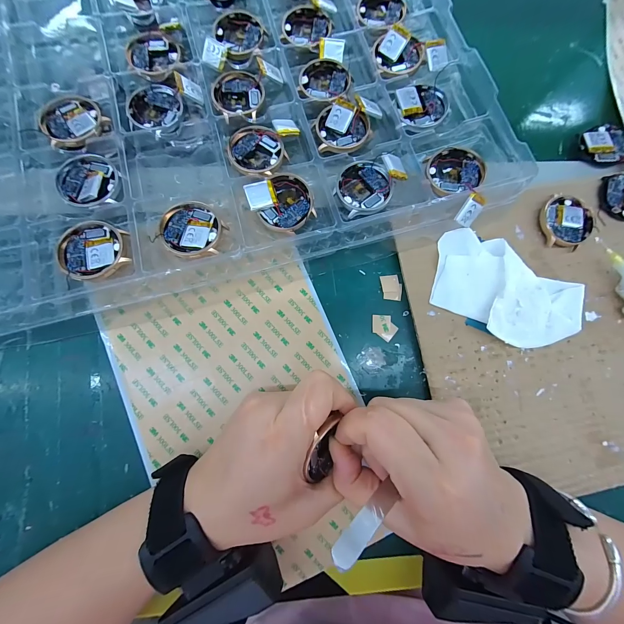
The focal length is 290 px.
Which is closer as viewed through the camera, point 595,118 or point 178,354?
point 178,354

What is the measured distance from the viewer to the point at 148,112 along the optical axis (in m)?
0.24

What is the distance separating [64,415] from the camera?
0.22 metres

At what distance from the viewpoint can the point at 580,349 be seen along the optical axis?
237 millimetres

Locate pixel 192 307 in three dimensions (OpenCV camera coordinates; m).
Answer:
(-0.097, -0.004, 0.236)

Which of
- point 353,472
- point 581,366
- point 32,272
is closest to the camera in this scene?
point 353,472

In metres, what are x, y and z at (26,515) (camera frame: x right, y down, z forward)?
(-0.204, 0.146, 0.208)

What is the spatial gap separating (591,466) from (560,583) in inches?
4.62

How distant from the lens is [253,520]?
0.512 ft

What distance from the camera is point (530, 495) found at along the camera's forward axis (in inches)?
6.72

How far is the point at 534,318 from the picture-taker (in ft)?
0.75

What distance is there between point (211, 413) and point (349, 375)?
0.11m

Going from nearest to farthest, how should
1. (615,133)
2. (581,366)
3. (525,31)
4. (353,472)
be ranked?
(353,472), (581,366), (615,133), (525,31)

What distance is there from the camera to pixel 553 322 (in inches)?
8.94

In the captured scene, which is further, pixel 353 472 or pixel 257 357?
pixel 257 357

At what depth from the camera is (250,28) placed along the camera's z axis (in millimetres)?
261

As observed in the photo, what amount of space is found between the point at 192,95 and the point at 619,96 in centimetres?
41.5

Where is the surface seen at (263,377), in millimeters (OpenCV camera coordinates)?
(-38, 52, 230)

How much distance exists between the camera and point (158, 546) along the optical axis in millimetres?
156

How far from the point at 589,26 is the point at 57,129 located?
54.0 centimetres

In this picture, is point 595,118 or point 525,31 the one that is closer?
point 595,118

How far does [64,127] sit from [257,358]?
240 mm

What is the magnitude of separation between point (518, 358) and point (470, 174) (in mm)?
151
